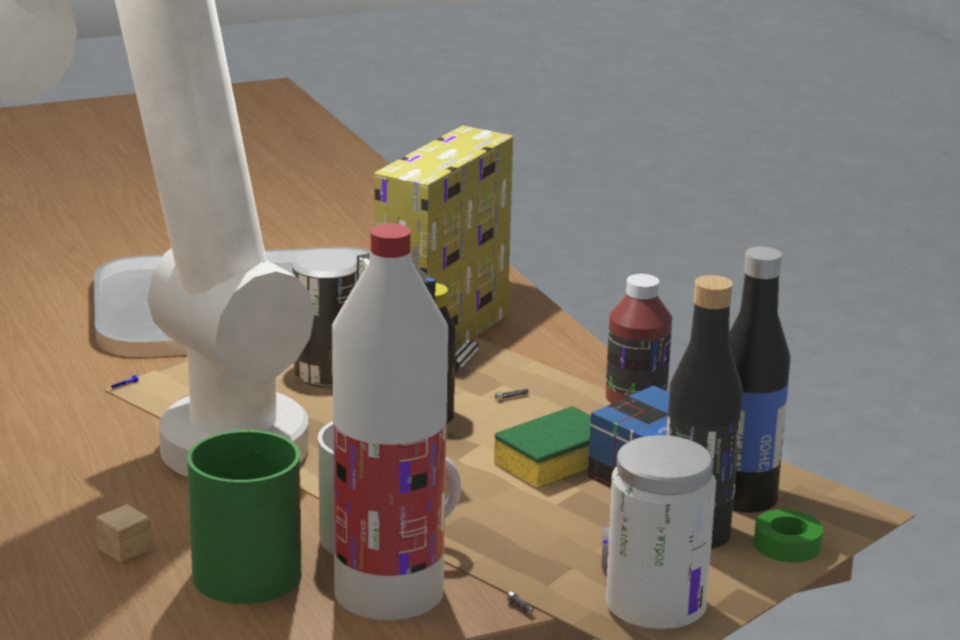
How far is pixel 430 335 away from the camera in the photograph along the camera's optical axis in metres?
1.521

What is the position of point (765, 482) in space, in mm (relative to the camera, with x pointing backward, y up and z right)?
(-1760, -141, 247)

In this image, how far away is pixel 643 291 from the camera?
1.915m

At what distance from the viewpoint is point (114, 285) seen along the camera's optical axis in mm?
2193

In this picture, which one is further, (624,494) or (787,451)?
(787,451)

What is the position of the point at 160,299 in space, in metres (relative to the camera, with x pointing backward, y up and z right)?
(-1.787, 0.018, -0.281)

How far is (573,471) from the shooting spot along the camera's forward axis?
1.822 metres

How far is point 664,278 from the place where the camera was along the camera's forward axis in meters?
4.598

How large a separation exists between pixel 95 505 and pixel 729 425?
550 mm

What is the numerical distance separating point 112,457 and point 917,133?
4.104m

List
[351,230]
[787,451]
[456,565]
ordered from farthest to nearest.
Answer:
[787,451]
[351,230]
[456,565]

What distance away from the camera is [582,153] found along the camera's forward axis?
5378 millimetres

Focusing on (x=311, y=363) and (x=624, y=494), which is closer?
(x=624, y=494)

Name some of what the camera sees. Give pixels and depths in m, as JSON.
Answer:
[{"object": "bottle", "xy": [638, 340], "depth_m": 1.919}]

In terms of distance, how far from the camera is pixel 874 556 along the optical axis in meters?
3.478

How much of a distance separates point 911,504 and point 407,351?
231.5 cm

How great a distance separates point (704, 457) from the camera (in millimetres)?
1567

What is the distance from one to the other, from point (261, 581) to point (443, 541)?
5.81 inches
